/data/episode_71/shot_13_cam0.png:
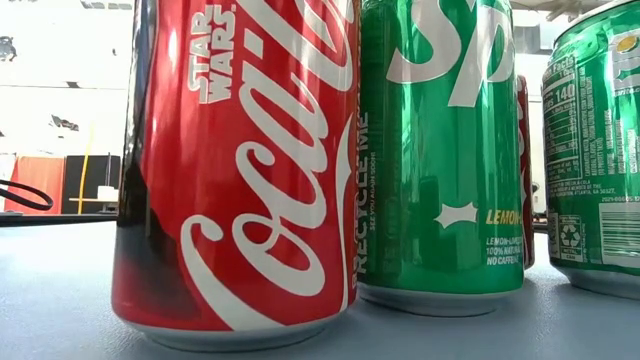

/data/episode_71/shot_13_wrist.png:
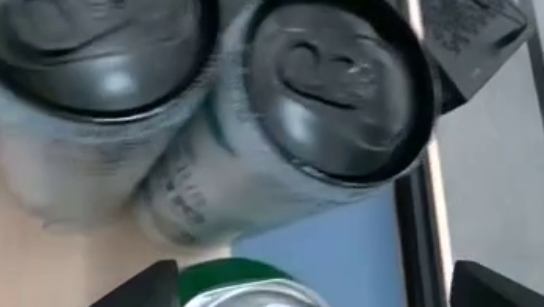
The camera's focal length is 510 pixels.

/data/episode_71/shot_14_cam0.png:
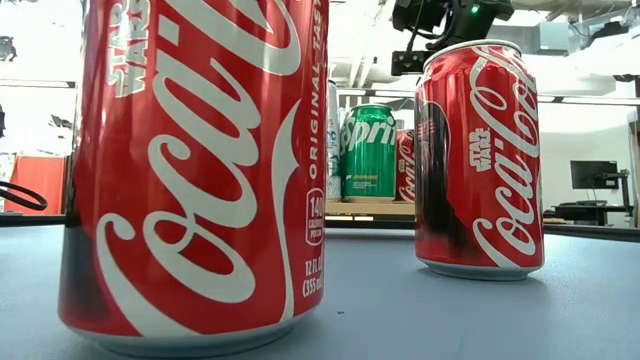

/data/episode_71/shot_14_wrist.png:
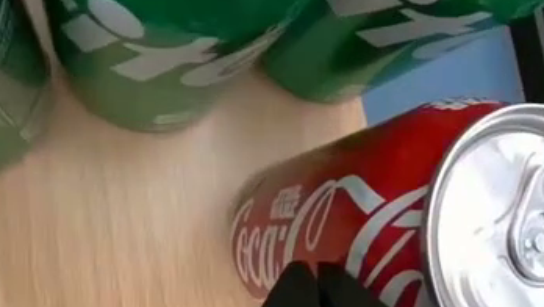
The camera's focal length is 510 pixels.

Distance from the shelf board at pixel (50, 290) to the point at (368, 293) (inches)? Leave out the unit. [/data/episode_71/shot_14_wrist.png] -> 5.0
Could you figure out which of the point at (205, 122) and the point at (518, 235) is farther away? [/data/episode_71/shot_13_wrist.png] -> point at (518, 235)
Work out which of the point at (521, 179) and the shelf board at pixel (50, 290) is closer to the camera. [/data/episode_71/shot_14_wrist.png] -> point at (521, 179)
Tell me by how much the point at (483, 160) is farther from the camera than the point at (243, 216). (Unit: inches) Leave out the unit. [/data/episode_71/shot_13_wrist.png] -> 53.7
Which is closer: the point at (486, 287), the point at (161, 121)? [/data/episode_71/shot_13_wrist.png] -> point at (486, 287)
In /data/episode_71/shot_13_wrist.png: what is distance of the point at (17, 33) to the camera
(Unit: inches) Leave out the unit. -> 4.0
